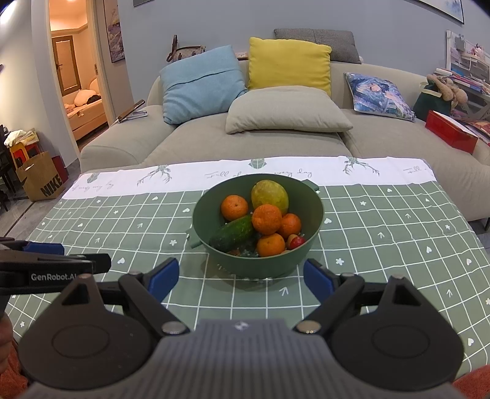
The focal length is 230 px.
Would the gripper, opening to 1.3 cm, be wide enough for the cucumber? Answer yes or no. no
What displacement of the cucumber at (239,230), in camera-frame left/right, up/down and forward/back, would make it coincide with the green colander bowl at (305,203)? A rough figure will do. right by 11 cm / up by 4 cm / forward by 5 cm
